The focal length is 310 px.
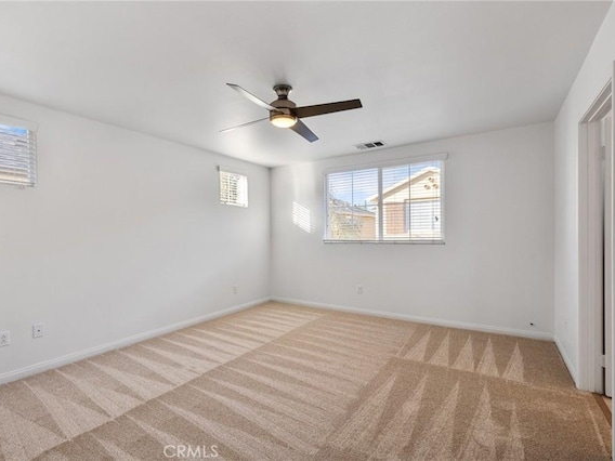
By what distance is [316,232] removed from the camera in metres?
5.25

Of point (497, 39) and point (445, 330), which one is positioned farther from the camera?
point (445, 330)

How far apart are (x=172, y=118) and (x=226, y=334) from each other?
2.60 metres

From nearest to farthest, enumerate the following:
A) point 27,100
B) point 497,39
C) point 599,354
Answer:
point 497,39, point 599,354, point 27,100

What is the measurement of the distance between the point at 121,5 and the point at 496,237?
422 cm

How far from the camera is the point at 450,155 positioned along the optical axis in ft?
13.5

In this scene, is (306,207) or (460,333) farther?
(306,207)

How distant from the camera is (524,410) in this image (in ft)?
7.14

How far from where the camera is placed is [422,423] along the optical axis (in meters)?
2.05

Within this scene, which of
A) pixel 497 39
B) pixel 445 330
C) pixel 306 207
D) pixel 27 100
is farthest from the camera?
pixel 306 207

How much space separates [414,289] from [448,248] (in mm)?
748

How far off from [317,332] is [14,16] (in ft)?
12.3

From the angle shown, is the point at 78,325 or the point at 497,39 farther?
the point at 78,325

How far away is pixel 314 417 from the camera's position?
84.4 inches

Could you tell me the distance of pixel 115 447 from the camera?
1.86 m

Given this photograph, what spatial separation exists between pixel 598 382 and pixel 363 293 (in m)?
2.79

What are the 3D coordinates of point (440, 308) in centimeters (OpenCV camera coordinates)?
(181, 107, 420)

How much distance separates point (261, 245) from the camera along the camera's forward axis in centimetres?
558

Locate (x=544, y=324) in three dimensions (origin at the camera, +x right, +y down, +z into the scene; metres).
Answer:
(2.75, 1.09, 3.59)

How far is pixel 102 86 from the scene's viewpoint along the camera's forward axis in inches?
101

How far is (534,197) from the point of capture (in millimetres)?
3627

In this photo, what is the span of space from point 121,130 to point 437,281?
439 cm

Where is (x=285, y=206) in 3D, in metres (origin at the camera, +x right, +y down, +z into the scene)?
(-0.40, -0.44, 5.61)
